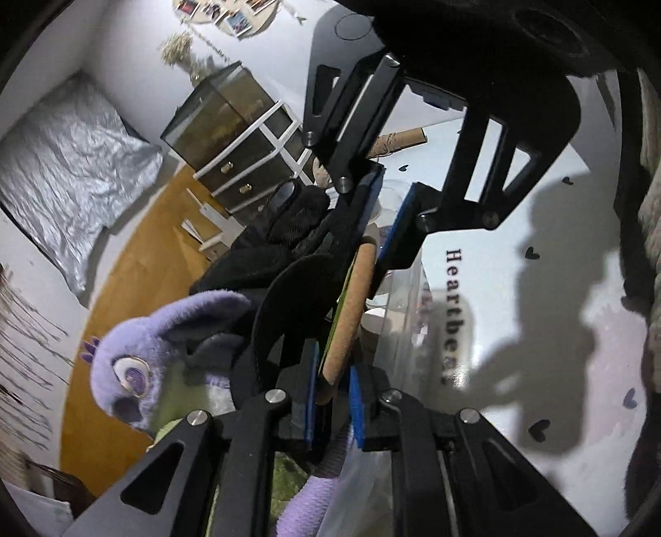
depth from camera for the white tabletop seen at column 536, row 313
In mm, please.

Roughly 253 millimetres from the viewpoint.

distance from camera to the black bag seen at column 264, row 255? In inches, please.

Estimated at 10.0 inches.

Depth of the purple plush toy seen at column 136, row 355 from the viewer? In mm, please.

Its depth is about 163 millimetres.

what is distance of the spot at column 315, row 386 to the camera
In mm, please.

93 millimetres.

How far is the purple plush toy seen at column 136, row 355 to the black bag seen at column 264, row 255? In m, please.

0.160 metres or so.

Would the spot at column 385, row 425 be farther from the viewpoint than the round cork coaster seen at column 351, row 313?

no

